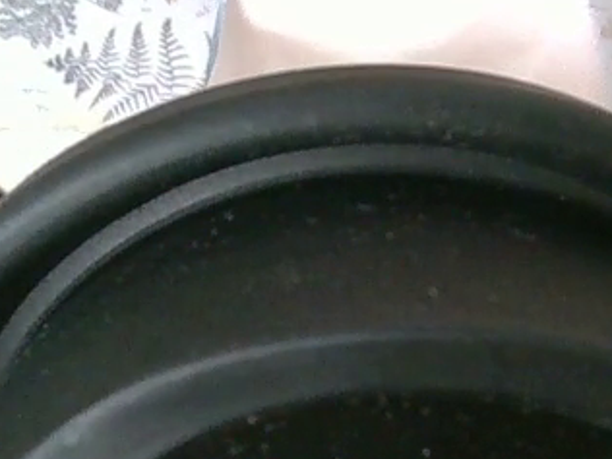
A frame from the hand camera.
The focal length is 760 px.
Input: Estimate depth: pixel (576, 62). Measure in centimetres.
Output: 22.9cm.
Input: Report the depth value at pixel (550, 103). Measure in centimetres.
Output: 5.4cm.
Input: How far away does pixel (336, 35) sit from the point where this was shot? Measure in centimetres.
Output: 23.6cm.
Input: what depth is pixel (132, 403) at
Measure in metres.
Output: 0.046m.
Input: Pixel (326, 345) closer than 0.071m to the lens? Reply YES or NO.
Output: YES.
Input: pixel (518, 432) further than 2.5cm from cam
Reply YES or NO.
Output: YES.
